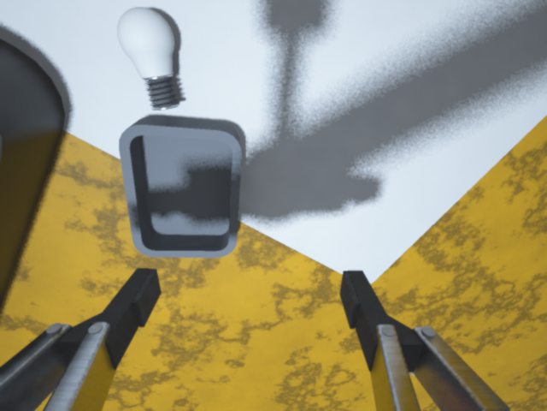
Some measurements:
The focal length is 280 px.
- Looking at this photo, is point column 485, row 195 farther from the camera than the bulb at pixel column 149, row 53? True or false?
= True.
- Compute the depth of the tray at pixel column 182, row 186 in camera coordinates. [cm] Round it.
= 20
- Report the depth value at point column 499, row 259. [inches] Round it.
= 11
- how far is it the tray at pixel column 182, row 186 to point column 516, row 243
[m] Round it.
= 0.32
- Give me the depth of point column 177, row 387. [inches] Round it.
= 12
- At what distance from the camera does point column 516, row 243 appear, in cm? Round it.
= 28
